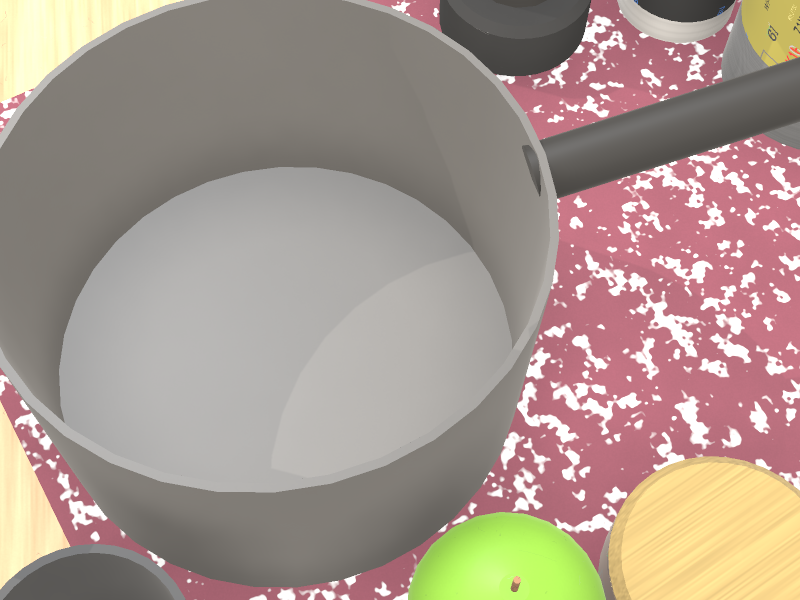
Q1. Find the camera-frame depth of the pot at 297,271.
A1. Around 0.555 m.

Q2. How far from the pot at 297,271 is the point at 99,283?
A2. Somewhere around 0.085 m.

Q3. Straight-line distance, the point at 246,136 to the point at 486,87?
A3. Roughly 0.131 m.

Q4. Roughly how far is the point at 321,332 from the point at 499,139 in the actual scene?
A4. Just about 0.117 m.

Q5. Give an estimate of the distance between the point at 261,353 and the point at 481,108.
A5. 0.139 m or so.

